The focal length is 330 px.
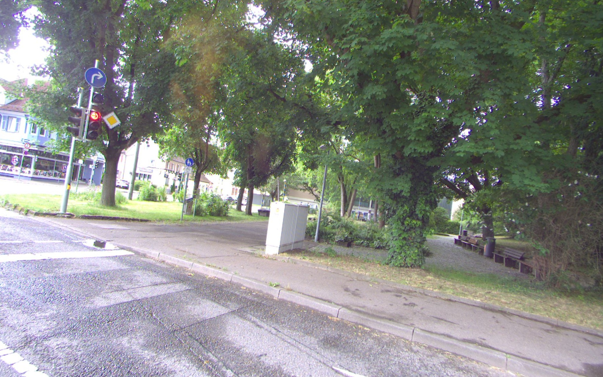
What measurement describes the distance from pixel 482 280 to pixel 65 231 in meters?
10.9

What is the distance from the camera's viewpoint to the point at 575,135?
23.2 ft

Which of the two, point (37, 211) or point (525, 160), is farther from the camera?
point (37, 211)

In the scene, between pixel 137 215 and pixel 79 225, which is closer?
pixel 79 225

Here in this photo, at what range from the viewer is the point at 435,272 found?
8.64 meters

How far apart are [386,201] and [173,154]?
2685 centimetres

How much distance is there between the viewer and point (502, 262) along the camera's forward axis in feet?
52.0

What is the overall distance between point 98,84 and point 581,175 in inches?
520

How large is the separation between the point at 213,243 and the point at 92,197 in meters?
14.2

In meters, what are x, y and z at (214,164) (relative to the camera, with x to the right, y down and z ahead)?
(-8.55, -2.29, 32.07)

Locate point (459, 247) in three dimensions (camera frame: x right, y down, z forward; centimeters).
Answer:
(1106, 398, 2273)

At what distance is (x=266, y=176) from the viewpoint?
26.9 meters

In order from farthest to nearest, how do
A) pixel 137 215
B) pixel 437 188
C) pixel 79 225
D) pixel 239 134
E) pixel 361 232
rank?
pixel 239 134 > pixel 361 232 > pixel 137 215 > pixel 79 225 > pixel 437 188

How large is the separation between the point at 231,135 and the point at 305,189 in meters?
42.9

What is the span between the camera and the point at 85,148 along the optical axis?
16.3 m

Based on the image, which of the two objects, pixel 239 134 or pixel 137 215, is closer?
pixel 137 215

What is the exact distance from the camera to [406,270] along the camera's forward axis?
8244 millimetres

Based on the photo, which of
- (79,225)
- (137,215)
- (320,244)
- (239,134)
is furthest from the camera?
(239,134)

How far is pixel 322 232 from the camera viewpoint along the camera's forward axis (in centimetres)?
1471

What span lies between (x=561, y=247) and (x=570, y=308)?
3.95 feet

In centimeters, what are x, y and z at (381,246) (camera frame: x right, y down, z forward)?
(367, 256, 1487)

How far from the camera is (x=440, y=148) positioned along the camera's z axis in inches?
327

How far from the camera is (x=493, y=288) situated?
25.8ft
